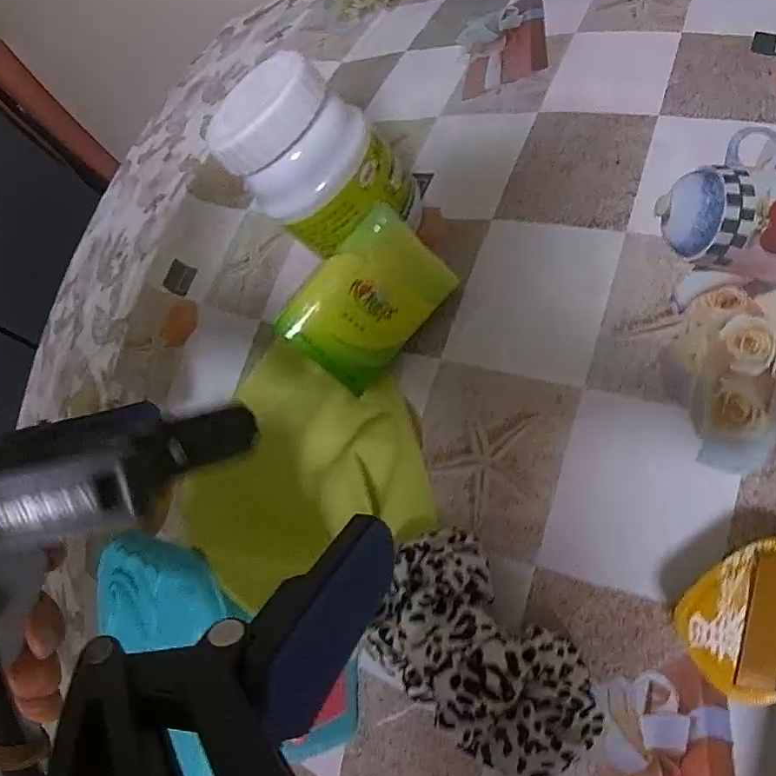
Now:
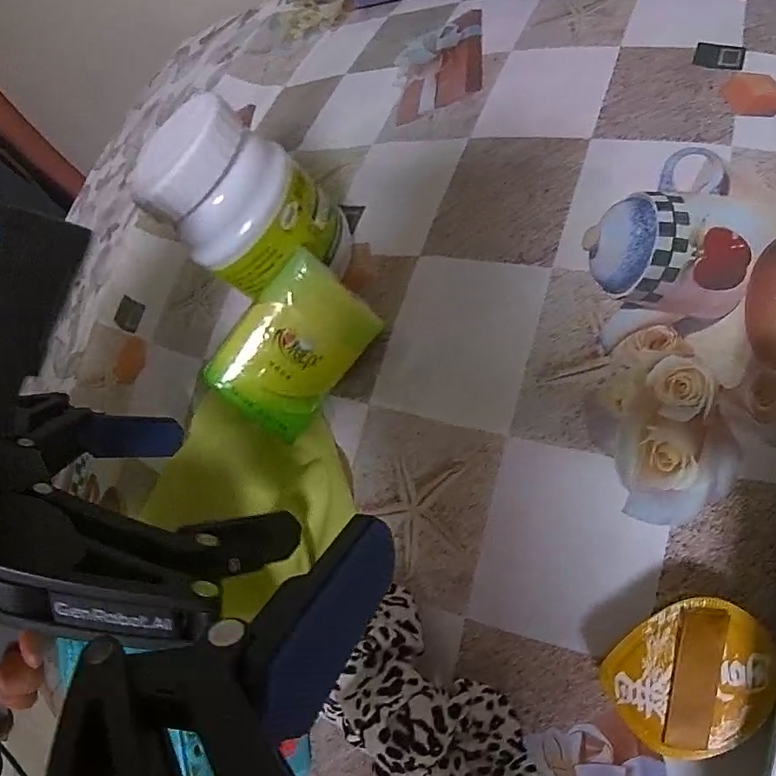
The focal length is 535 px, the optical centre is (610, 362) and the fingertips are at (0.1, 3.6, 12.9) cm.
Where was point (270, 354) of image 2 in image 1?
[344, 305]
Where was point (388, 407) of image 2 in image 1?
[461, 362]
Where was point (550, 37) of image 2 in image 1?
[613, 21]
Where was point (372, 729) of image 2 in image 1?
[443, 675]
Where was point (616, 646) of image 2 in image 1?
[689, 589]
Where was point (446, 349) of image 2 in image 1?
[520, 307]
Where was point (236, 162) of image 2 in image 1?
[319, 119]
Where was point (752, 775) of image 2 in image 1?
out of view
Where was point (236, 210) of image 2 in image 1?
[314, 166]
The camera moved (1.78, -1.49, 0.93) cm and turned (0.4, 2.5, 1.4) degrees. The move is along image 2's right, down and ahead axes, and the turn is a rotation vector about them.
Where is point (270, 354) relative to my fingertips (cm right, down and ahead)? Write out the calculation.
Same point in image 1: (344, 305)
Lens distortion: too large to triangulate
Depth ~ 16.9 cm
Right of the camera ~ -12.6 cm
Down from the camera ~ -0.3 cm
Offset = (right, down, depth) - fingertips = (-12.6, -0.3, 16.9) - (0.1, 3.6, 12.9) = (-12.7, -3.9, 4.0) cm
Is that point where the fingertips would close? no
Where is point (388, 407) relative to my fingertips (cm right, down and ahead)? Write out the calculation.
Same point in image 1: (461, 362)
Lens distortion: too large to triangulate
Depth ~ 19.4 cm
Right of the camera ~ -8.6 cm
Down from the camera ~ 1.7 cm
Offset = (right, down, depth) - fingertips = (-8.6, 1.7, 19.4) - (0.1, 3.6, 12.9) = (-8.7, -1.9, 6.5) cm
Is that point where the fingertips would close? no
